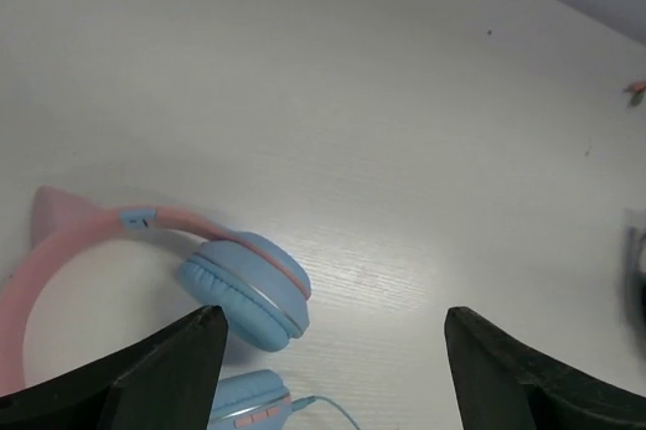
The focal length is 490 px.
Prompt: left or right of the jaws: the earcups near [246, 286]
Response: left

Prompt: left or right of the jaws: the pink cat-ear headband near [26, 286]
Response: left

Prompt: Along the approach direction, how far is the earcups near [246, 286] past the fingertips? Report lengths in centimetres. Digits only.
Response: 8.9

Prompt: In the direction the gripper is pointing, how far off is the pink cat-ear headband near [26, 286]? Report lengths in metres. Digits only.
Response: 0.096

